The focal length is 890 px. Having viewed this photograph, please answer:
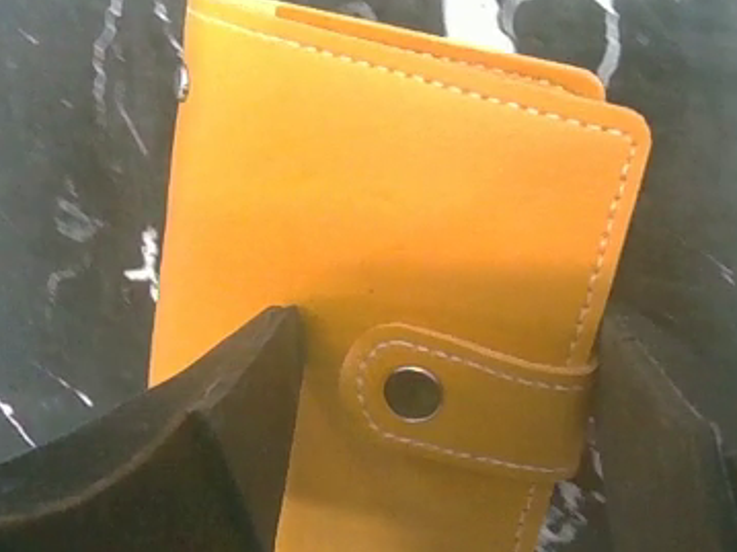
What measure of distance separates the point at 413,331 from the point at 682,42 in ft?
0.20

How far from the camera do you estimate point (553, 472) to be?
14.0cm

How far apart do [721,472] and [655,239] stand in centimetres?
7.6

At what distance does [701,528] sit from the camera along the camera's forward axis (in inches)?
3.03

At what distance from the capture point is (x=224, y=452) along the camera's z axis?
98 mm

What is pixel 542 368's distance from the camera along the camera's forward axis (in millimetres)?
134

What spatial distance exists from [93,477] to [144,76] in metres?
0.10

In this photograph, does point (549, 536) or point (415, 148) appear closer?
point (415, 148)

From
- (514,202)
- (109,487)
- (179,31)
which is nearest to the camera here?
(109,487)

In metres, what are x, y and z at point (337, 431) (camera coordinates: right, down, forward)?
(-0.005, 0.026, 0.152)

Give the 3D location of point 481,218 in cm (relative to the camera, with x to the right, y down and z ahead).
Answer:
(1.7, -0.8, 12.9)

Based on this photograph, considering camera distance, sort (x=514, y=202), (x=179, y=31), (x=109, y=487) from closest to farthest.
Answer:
(x=109, y=487) → (x=514, y=202) → (x=179, y=31)

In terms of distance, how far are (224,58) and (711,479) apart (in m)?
0.09

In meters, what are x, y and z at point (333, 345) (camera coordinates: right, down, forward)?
(-0.005, 0.011, 0.146)

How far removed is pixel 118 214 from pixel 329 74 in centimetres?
6.9

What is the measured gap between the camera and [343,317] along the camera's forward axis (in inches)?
5.65

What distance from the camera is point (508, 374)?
0.14m

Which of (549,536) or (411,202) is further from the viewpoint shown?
(549,536)

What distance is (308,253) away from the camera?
14.1 centimetres

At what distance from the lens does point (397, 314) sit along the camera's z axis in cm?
14.0

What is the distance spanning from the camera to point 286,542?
16.4 centimetres
